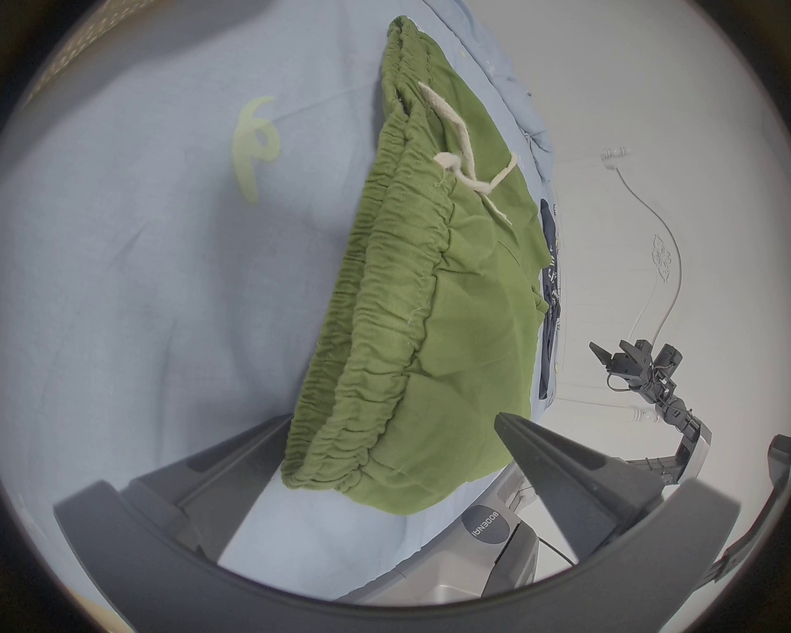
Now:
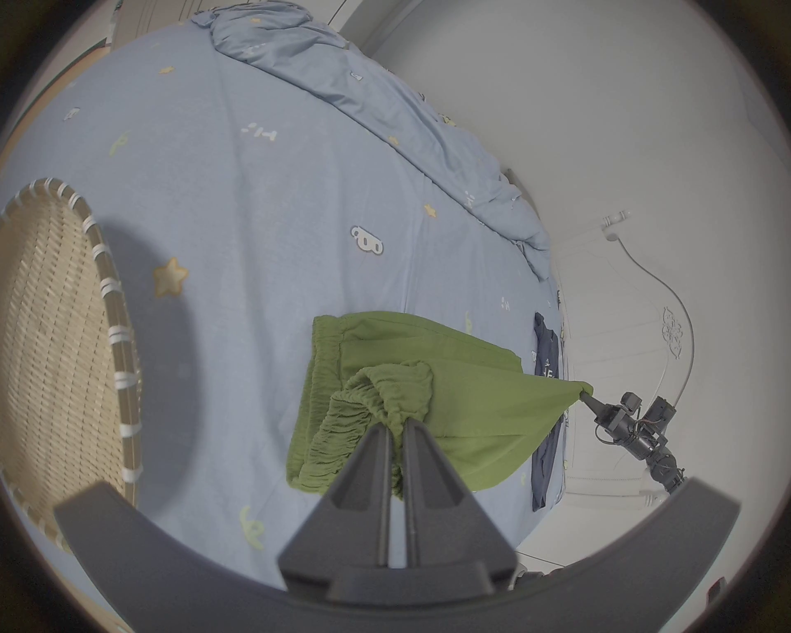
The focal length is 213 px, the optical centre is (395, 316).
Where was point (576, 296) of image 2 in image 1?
[571, 212]
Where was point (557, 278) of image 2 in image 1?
[554, 195]
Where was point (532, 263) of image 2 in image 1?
[537, 161]
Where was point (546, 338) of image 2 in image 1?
[550, 224]
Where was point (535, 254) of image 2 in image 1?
[540, 153]
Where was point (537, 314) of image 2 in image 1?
[542, 200]
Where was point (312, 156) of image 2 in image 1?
out of view
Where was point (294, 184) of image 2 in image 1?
out of view
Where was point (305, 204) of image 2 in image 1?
out of view
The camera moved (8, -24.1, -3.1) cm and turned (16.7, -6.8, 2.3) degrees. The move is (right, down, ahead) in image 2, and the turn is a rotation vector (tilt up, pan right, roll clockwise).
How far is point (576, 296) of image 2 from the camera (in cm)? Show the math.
In image 1: (571, 212)
Lens distortion: too large to triangulate
Estimated depth ≈ 92.8 cm
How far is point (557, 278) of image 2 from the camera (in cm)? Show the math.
In image 1: (554, 195)
Lens distortion: too large to triangulate
Estimated depth ≈ 104.2 cm
